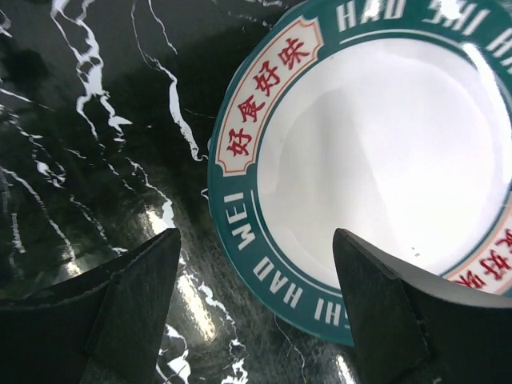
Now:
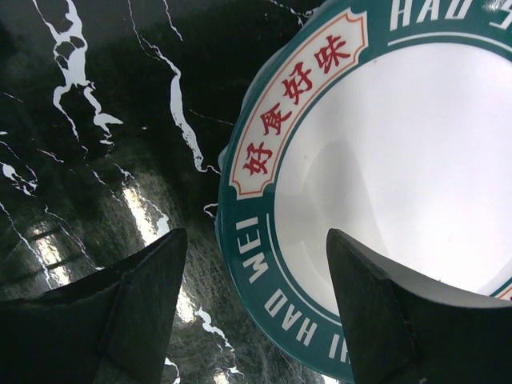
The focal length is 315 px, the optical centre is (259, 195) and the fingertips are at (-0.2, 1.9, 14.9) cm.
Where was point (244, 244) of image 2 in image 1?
[232, 216]
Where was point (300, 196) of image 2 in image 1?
[279, 174]
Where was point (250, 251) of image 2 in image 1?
[238, 222]
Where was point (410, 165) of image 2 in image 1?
[374, 144]
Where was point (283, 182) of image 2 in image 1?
[263, 163]
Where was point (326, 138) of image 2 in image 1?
[297, 124]
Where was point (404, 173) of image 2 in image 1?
[370, 151]
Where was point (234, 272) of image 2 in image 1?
[224, 239]
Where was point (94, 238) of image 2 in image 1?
[112, 222]
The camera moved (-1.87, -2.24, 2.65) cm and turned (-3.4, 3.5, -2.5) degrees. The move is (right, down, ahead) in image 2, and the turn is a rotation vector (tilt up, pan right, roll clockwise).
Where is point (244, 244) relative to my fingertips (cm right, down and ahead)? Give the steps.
Match in image 1: (232, 216)
Lens distortion: small
With the camera's turn undone = (232, 216) rotated by (3.4, -3.5, 2.5) degrees = (212, 196)
Shift in y = 196 - 244 = -48 px
Pixels from centre = 196 - 195 = 1 px
Depth = (focal length × move down - pixels from centre × move ahead) / shift = (315 × (-2.24) - 1 × 2.65) / (-48) = (-705.6 - 2.65) / (-48) = -708.25 / (-48) = 14.8 cm
Right of the camera = (x - centre x) × depth / focal length = (244 - 259) × 14.8 / 315 = -0.7 cm
Down from the camera = (y - centre y) × depth / focal length = (244 - 195) × 14.8 / 315 = 2.3 cm
Offset = (right, down, depth) - fingertips = (-0.7, 2.3, 14.8) - (-0.2, 1.9, 14.9) = (-0.5, 0.4, -0.1) cm
Would the fingertips close on that exact spot? yes
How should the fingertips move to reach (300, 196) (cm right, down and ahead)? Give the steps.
Match in image 1: (279, 174)
Lens distortion: small
With the camera's turn undone = (279, 174) rotated by (3.4, -3.5, 2.5) degrees = (261, 156)
Shift in y = 156 - 196 = -40 px
Pixels from centre = 156 - 195 = -39 px
Depth = (focal length × move down - pixels from centre × move ahead) / shift = (315 × (-2.24) - (-39) × 2.65) / (-40) = (-705.6 - (-103.35)) / (-40) = -602.25 / (-40) = 15.1 cm
Right of the camera = (x - centre x) × depth / focal length = (300 - 259) × 15.1 / 315 = 2.0 cm
Down from the camera = (y - centre y) × depth / focal length = (196 - 195) × 15.1 / 315 = 0.0 cm
Offset = (right, down, depth) - fingertips = (2.0, 0.0, 15.1) - (-0.2, 1.9, 14.9) = (2.2, -1.9, 0.2) cm
Would the fingertips close on that exact spot? no
